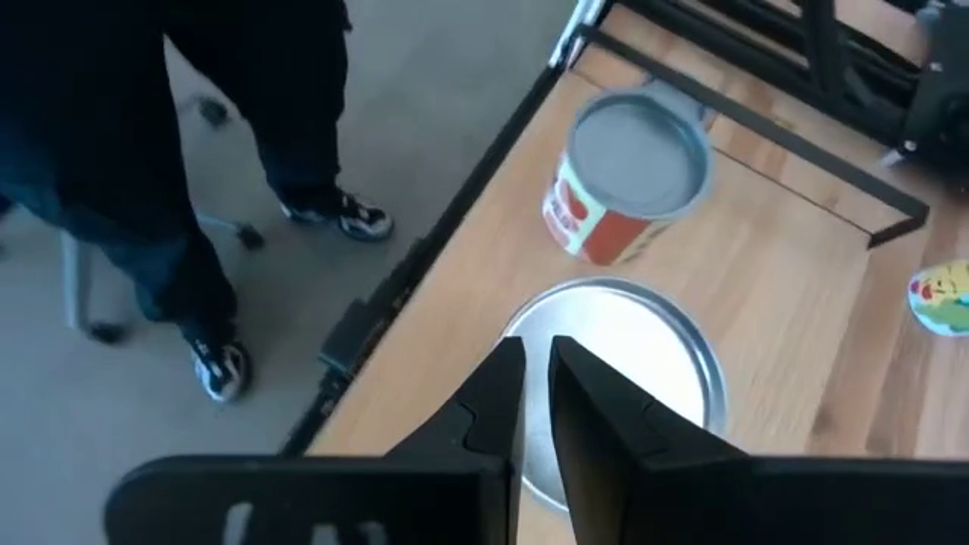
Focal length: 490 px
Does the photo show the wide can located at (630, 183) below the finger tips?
No
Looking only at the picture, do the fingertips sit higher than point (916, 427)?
Yes
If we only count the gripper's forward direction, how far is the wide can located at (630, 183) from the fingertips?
0.11 m
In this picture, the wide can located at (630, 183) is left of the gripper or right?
Right
